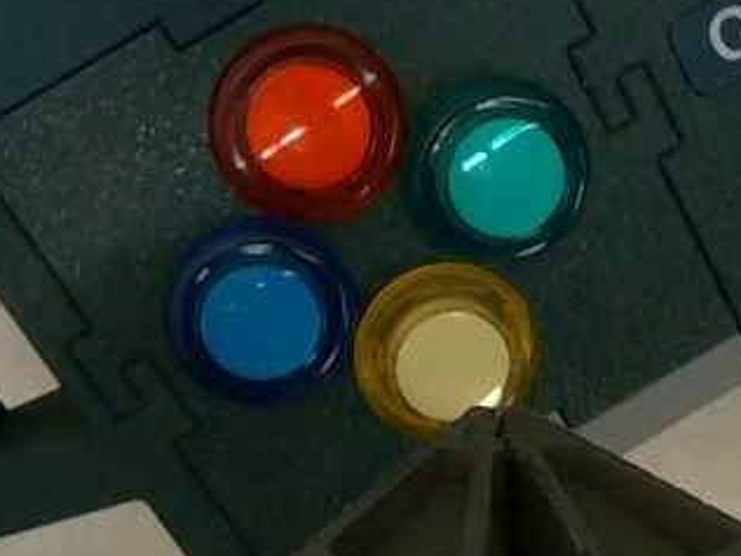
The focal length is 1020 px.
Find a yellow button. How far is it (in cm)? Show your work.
Pixel: (446, 353)
Edges: (357, 379), (531, 310)
Apparent span = √((531 - 357)² + (379 - 310)²) = 187 px
True span ≈ 3.3 cm
Distance from the camera = focal length × true span / apparent span = 1020 × 3.3 / 187 = 18.0 cm
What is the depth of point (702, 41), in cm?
17.5
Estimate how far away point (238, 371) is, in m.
0.169
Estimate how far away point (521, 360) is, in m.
0.181
